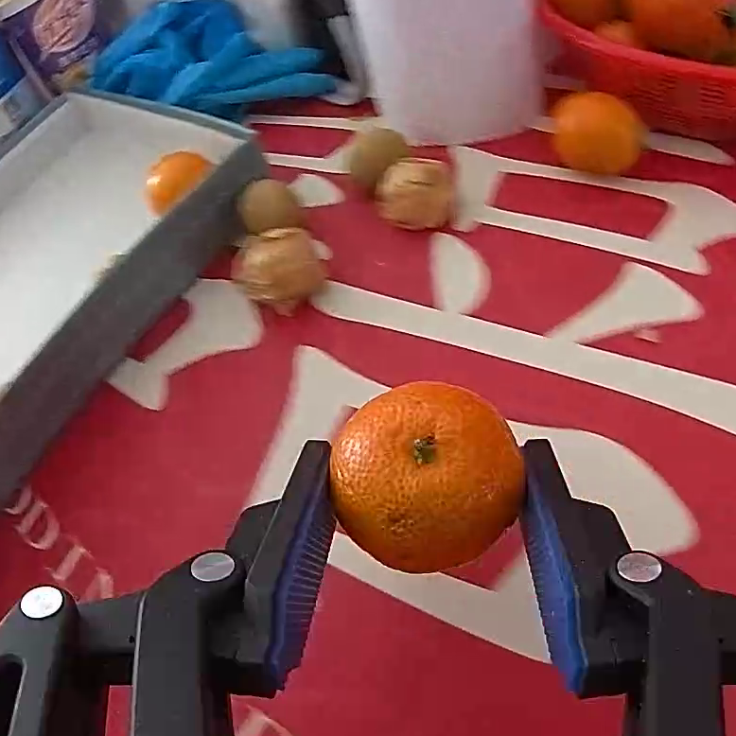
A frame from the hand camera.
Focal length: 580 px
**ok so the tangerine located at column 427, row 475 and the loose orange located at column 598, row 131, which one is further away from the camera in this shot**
The loose orange is further away.

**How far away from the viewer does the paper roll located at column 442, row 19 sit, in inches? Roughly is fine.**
The paper roll located at column 442, row 19 sits about 8 in away.

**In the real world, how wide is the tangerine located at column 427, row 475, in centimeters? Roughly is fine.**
Around 3 cm, I'd say.

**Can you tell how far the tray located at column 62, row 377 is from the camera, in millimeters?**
Its depth is about 182 mm.

